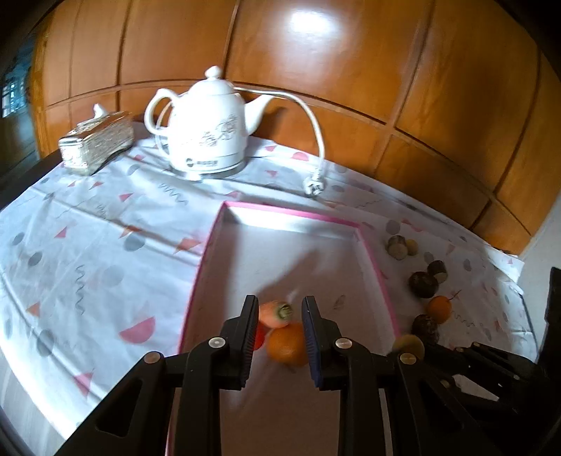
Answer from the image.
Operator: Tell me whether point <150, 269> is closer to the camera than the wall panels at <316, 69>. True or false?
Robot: true
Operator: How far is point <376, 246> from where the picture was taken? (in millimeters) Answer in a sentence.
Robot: The camera sees point <376, 246> at a depth of 308 millimeters.
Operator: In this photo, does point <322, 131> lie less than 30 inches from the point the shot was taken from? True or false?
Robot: true
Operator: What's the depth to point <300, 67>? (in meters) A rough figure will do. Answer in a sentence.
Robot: From where the picture was taken, point <300, 67> is about 0.33 meters away.
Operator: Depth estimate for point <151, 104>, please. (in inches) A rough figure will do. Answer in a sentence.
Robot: From the viewpoint of this photo, point <151, 104> is 11 inches away.
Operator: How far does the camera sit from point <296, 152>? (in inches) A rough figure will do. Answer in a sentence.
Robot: Along the camera's viewing axis, point <296, 152> is 17 inches out.
